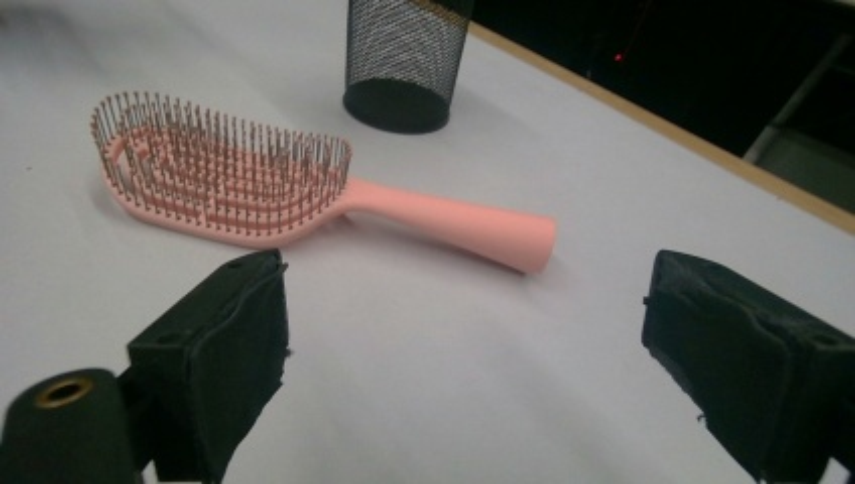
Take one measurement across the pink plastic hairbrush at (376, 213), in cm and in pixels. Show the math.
True size ≈ 21.8 cm
Endpoints: (97, 146), (550, 255)
Apparent size = √((550 - 97)² + (255 - 146)²) = 466 px
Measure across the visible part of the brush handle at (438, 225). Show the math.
True size ≈ 10.3 cm
Endpoints: (340, 205), (552, 248)
Apparent size = √((552 - 340)² + (248 - 205)²) = 216 px
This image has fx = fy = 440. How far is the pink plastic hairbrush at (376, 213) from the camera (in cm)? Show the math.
Depth = focal length × true size / apparent size = 440 × 21.8 / 466 = 20.6 cm
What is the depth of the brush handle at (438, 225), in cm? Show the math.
Depth = focal length × true size / apparent size = 440 × 10.3 / 216 = 21.0 cm
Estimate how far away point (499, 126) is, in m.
0.347
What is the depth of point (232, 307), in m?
0.070
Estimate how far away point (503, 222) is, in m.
0.209
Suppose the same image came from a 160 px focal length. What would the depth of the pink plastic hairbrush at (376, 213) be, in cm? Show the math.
Depth = focal length × true size / apparent size = 160 × 21.8 / 466 = 7.5 cm
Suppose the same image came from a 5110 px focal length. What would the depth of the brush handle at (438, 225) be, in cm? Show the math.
Depth = focal length × true size / apparent size = 5110 × 10.3 / 216 = 243.7 cm
